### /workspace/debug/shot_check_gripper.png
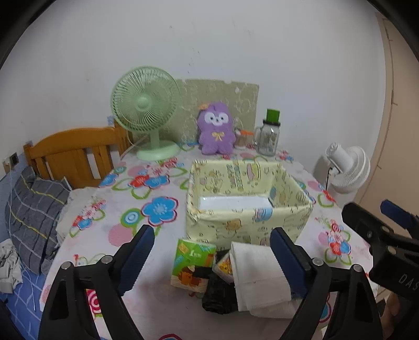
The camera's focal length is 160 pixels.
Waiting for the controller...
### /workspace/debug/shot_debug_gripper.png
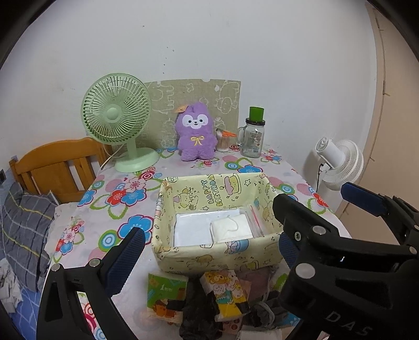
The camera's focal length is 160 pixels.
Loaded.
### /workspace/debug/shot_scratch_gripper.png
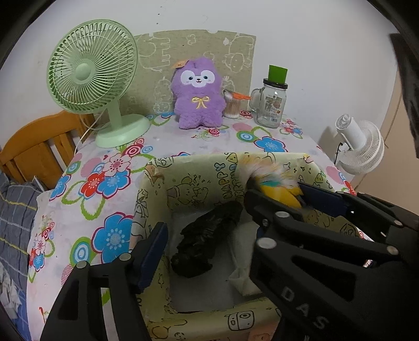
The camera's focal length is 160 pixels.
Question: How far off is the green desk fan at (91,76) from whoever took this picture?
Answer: Around 188 mm.

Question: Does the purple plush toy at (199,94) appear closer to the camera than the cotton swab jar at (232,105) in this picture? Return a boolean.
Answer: True

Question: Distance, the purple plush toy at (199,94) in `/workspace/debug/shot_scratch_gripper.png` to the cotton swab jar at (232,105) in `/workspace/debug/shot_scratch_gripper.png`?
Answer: Around 118 mm.

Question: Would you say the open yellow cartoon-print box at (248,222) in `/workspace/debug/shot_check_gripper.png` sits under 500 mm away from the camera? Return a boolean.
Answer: True

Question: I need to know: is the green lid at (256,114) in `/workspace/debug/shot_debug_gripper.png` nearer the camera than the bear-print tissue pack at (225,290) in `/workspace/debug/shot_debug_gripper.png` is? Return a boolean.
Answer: False

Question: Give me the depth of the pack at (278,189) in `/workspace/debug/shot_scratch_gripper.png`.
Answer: Around 113 mm.

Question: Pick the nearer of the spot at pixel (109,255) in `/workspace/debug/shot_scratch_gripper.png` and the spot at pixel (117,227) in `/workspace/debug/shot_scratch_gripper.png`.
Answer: The spot at pixel (109,255) in `/workspace/debug/shot_scratch_gripper.png`.

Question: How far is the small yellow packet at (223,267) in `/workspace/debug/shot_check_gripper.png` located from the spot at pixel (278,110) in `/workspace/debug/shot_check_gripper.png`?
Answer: Around 715 mm.

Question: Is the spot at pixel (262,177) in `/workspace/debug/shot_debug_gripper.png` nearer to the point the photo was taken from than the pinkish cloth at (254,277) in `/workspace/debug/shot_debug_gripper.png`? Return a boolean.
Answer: False

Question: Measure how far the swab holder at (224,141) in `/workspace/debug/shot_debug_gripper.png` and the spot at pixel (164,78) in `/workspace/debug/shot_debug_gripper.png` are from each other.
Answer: Around 346 mm.

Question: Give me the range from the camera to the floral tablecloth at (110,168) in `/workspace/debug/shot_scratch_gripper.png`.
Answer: Around 295 mm.

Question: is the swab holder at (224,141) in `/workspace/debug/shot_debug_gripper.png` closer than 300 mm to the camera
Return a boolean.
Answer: False

